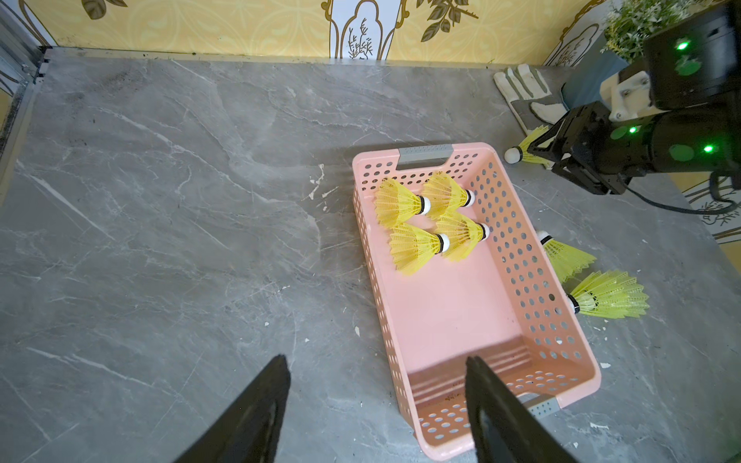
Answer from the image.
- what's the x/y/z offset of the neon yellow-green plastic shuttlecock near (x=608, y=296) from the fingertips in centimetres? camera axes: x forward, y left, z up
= (25.5, -32.0, -4.2)
